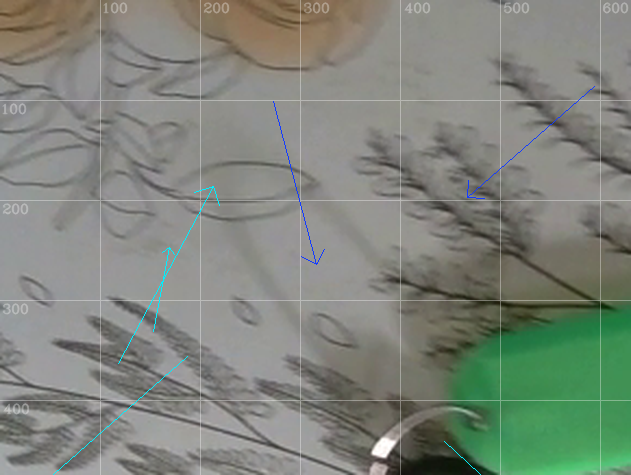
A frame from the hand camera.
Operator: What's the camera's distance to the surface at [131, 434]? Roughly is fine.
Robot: approx. 137 millimetres
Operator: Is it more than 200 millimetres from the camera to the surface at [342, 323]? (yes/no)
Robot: no
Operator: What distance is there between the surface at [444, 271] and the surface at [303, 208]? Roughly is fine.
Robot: approx. 21 millimetres
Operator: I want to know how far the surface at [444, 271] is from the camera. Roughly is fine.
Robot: approx. 114 millimetres
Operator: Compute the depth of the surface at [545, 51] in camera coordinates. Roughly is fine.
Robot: approx. 103 millimetres
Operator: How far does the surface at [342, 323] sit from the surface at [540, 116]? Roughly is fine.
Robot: approx. 39 millimetres
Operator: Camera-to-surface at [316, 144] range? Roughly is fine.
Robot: approx. 115 millimetres
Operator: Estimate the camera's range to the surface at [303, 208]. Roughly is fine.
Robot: approx. 118 millimetres
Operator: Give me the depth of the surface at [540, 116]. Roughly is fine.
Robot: approx. 105 millimetres
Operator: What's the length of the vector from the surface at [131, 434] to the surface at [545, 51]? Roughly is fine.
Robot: approx. 86 millimetres
